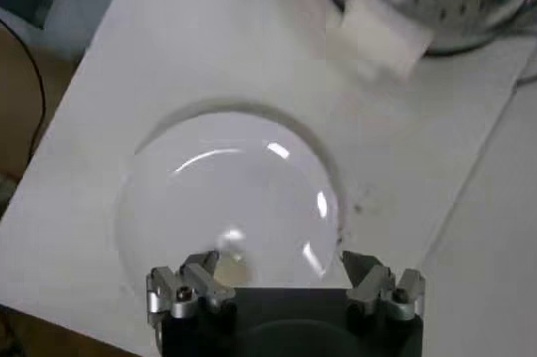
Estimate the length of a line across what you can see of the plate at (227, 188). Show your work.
Physical size ≈ 30.5 cm
Opposite edges: (116, 206), (335, 195)
Apparent size = sqrt((335 - 116)^2 + (206 - 195)^2) = 219 px
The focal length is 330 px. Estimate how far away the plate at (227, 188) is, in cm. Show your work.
Depth = focal length * physical size / apparent size = 330 * 30.5 / 219 = 46.0 cm
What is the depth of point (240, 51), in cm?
45.3
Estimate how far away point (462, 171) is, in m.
0.526
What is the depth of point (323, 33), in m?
0.467
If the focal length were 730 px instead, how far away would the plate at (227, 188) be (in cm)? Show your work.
Depth = focal length * physical size / apparent size = 730 * 30.5 / 219 = 101.7 cm
